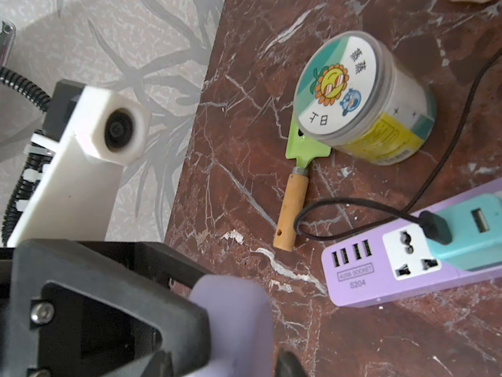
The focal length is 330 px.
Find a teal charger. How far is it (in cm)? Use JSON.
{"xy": [490, 233], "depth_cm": 16.8}
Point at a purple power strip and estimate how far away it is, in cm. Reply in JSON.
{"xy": [364, 281], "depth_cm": 26.4}
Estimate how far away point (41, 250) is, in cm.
12.0
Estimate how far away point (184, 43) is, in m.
0.684
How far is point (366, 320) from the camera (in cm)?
28.8
